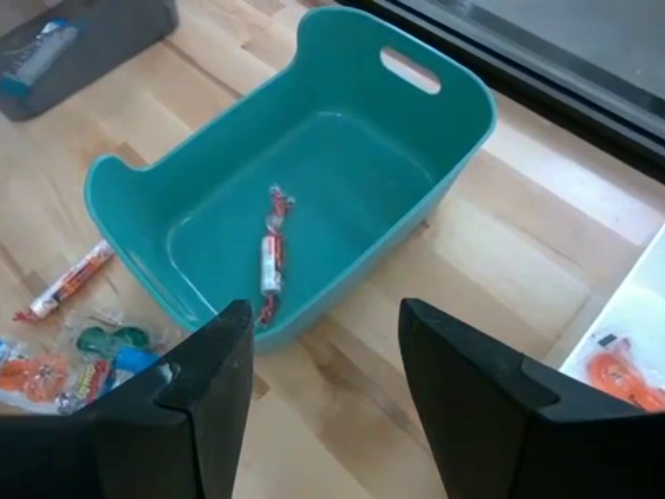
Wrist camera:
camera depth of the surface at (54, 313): 279 mm
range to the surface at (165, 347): 264 mm
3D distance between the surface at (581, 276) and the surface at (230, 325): 259 mm
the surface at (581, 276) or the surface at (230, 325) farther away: the surface at (581, 276)
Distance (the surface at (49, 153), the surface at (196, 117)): 120 mm
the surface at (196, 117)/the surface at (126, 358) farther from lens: the surface at (196, 117)
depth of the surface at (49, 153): 340 mm
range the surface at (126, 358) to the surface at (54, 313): 70 mm
